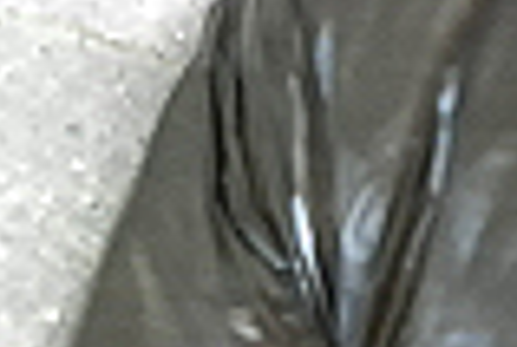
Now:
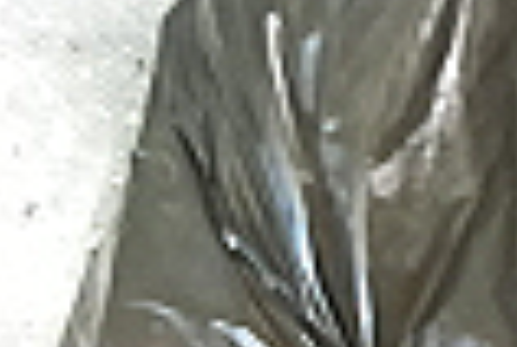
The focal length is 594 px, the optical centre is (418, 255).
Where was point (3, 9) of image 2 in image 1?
out of view
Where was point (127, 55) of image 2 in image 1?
[1, 309]
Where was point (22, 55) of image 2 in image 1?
out of view
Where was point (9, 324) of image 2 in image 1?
out of view
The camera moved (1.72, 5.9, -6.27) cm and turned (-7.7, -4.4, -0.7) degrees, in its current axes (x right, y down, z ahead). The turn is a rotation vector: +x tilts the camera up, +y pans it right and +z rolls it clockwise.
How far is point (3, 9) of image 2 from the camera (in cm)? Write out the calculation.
Match in image 1: out of view, so can't triangulate
Estimated depth ≈ 17.9 cm
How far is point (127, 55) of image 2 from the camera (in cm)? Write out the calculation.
Match in image 1: (1, 309)
Lens distortion: small
Corrected for the turn = (1, 309) rotated by (7.7, 4.4, 0.7) degrees = (67, 224)
Disparity in y = 224 - 55 = 169 px
Pixels from centre = 224 - 255 = -31 px
Depth = (focal length * move down - pixels from centre * move ahead) / disparity = (594 * 5.9 - (-31) * (-6.27)) / 169 = (3504.6 - 194.37) / 169 = 3310.23 / 169 = 19.6 cm
